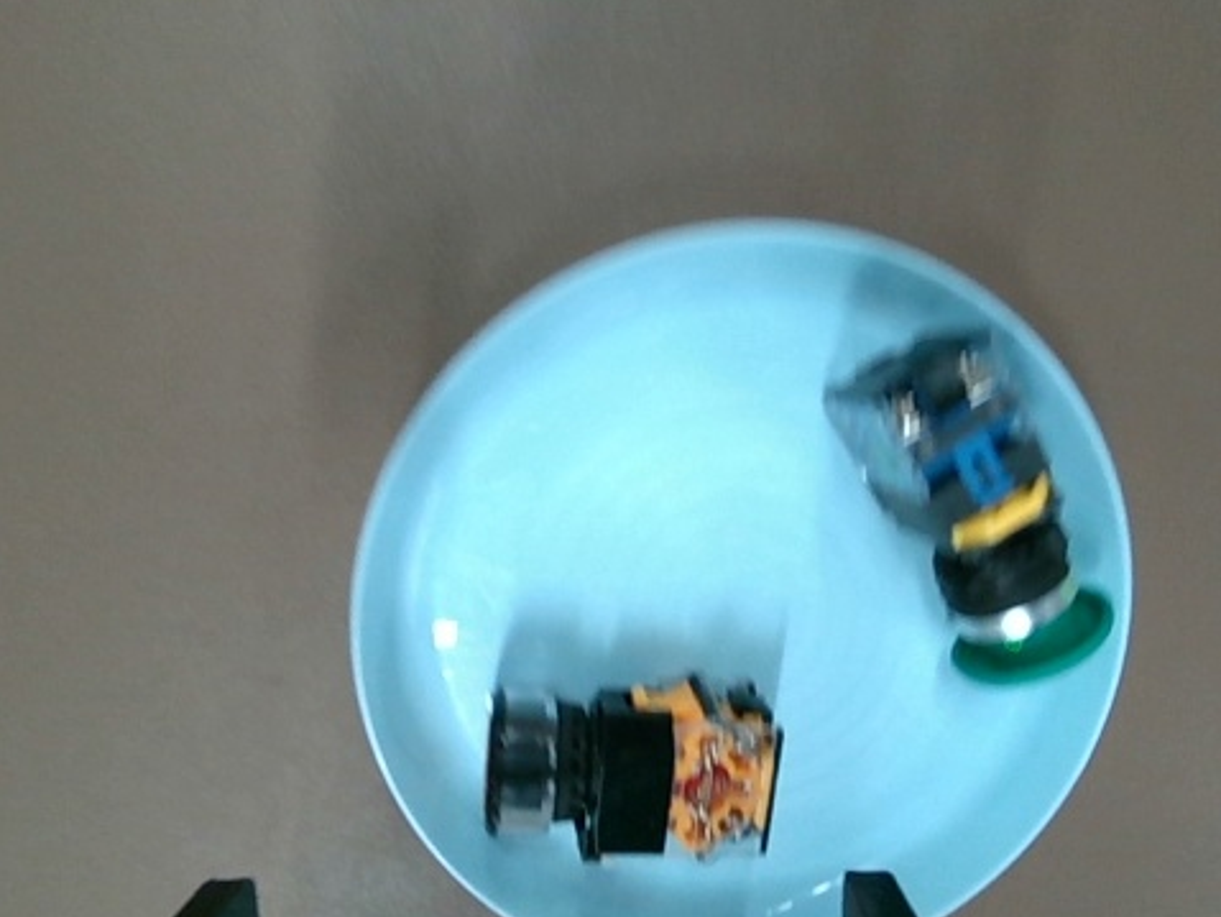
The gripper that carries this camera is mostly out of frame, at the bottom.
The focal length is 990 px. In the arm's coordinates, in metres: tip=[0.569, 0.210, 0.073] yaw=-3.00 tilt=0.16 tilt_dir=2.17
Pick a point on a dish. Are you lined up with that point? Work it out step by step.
Dish: at (611, 514)
Where the gripper would land: (553, 754)
Gap right in the image ≈ 0.015 m
Gap up in the image ≈ 0.047 m
Image right, in the arm's axes = (cos(yaw), sin(yaw)) = (cos(-3.00), sin(-3.00)) = (-0.990, -0.141)
Image up, in the arm's axes = (-sin(yaw), cos(yaw)) = (0.141, -0.990)
Move = gap right * image right + gap up * image up = 0.015 * (-0.990, -0.141) + 0.047 * (0.141, -0.990) = (-0.008, -0.049) m
Target = tip + move = (0.569, 0.210) + (-0.008, -0.049) = (0.561, 0.161) m
Length of the move = sqrt((-0.008)^2 + (-0.049)^2) = 0.050 m
Lined up (within 0.02 m)? 0.050 >= 0.02, so no
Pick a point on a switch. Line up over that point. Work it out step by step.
Switch: at (637, 772)
Where the gripper would land: (553, 754)
Gap right in the image ≈ 0.018 m
Gap up in the image ≈ -0.004 m
Image right, in the arm's axes = (cos(yaw), sin(yaw)) = (cos(-3.00), sin(-3.00)) = (-0.990, -0.141)
Image up, in the arm's axes = (-sin(yaw), cos(yaw)) = (0.141, -0.990)
Move = gap right * image right + gap up * image up = 0.018 * (-0.990, -0.141) + (-0.004) * (0.141, -0.990) = (-0.018, 0.001) m
Target = tip + move = (0.569, 0.210) + (-0.018, 0.001) = (0.551, 0.211) m
Length of the move = sqrt((-0.018)^2 + 0.001^2) = 0.018 m
Lined up before moving (within 0.02 m)? 0.018 < 0.02, so yes
